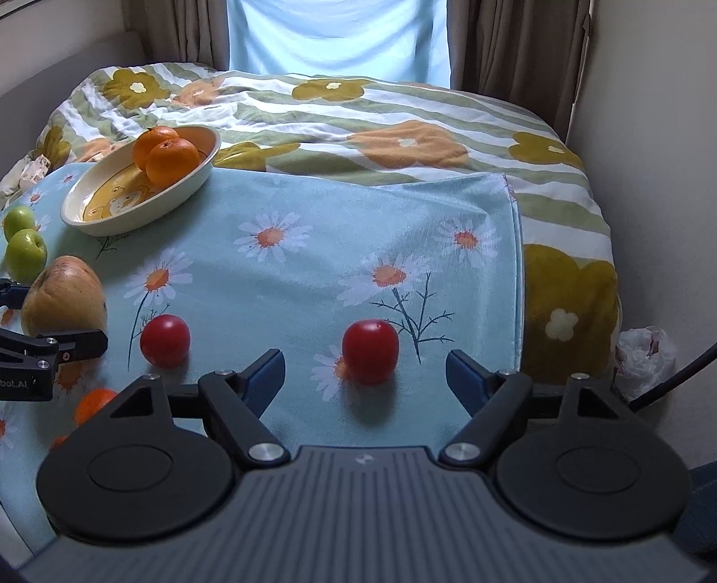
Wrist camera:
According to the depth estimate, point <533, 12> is 84.3cm from the camera.
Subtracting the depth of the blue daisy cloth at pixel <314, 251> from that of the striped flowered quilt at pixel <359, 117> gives 62.2cm.
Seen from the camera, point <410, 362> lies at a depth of 18.4cm.
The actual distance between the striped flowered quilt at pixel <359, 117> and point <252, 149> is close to 31.5cm.
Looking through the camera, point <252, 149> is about 75.1cm away.
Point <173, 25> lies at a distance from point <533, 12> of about 165.6cm.
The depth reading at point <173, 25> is 112.5cm.
